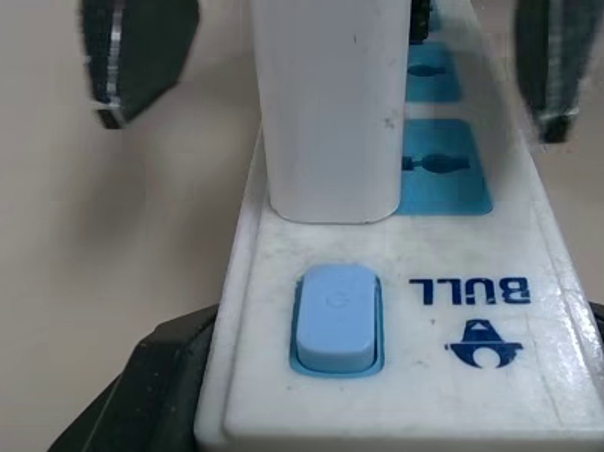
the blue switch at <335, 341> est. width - 12 millimetres.
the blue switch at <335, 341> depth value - 79 millimetres.
